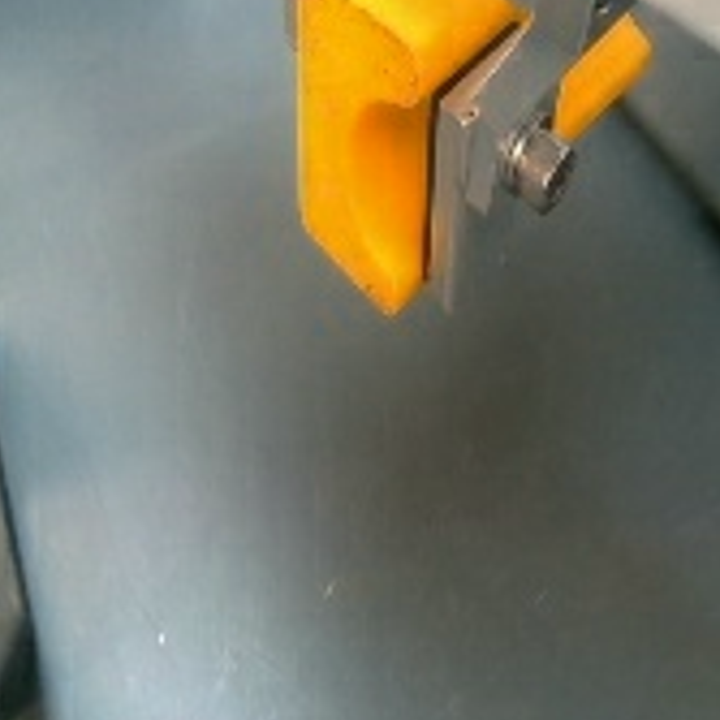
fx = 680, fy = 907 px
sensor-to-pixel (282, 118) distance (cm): 22.9
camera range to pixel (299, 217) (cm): 20.8
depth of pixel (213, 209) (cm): 20.9
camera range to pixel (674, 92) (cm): 21.2
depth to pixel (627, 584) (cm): 15.7
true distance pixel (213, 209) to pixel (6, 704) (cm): 11.5
